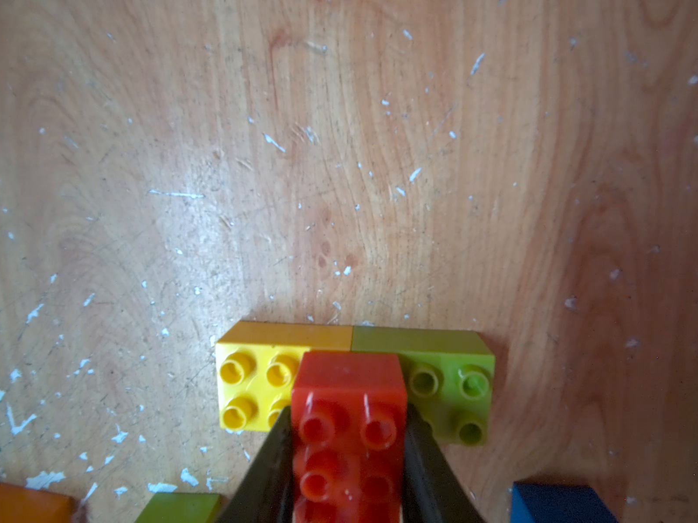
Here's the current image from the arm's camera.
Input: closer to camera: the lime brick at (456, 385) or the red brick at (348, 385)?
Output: The red brick
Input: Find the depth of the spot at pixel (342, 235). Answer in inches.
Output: 4.4 inches
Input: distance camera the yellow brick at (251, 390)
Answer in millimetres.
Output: 103 millimetres
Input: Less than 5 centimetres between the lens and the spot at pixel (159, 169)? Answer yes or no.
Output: No
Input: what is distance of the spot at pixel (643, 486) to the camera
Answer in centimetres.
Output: 12.2 centimetres
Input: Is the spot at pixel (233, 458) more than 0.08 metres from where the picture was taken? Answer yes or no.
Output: Yes
